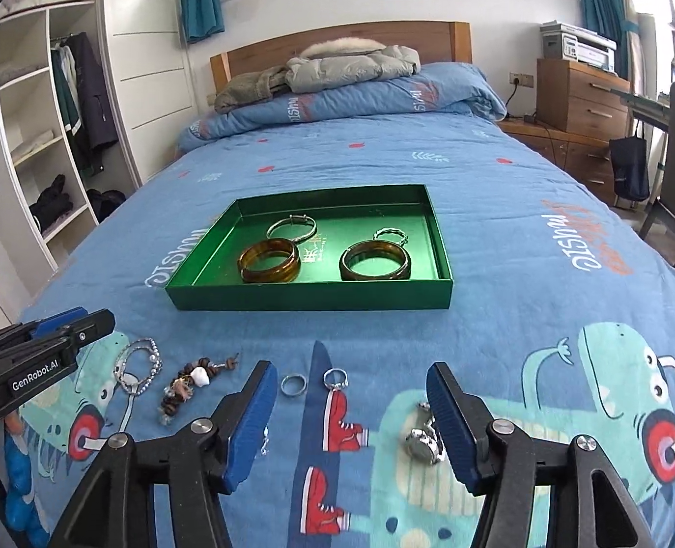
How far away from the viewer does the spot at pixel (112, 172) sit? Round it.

130 cm

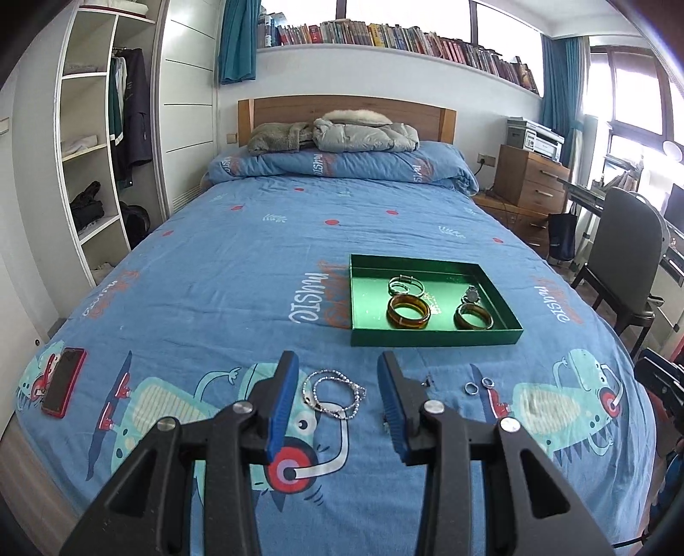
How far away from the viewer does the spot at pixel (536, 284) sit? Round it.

55 cm

